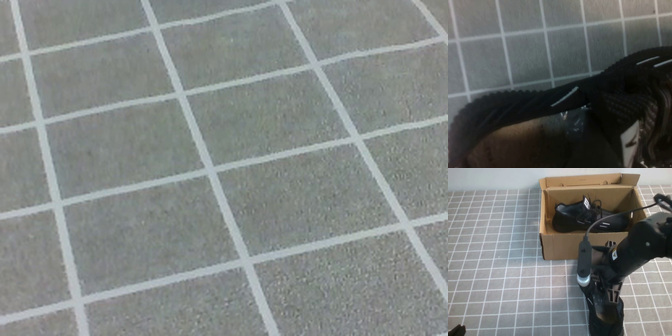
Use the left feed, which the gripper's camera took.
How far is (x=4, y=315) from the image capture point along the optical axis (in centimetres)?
26.6

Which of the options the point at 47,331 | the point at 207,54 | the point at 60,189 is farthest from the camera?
the point at 207,54

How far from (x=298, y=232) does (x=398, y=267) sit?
0.030 meters

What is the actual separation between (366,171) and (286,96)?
4.3 cm

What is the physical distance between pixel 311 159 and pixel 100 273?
7.6 centimetres

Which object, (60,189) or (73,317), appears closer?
(73,317)

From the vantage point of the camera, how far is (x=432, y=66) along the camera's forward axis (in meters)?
0.336

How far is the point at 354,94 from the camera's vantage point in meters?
0.327

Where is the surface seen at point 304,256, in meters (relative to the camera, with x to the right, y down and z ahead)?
(0.023, 0.025, 0.277)

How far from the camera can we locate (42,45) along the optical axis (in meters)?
0.354

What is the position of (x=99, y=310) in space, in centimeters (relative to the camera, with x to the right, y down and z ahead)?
(-3.4, 3.9, 26.6)

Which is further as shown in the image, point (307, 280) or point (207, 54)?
point (207, 54)

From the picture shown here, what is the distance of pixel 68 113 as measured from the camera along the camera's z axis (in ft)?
1.069

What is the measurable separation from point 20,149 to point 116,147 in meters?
0.031

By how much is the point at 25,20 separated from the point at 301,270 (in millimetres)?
158

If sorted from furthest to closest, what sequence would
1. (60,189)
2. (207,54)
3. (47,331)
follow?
(207,54)
(60,189)
(47,331)

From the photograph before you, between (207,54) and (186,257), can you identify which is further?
(207,54)

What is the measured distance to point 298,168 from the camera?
30.2 cm

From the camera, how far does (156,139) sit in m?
0.314

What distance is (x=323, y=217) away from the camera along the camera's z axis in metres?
0.288

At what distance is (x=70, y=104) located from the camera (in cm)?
33.0

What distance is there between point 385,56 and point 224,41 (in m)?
0.057

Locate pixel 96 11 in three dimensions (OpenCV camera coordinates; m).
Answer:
(-0.048, -0.059, 0.368)
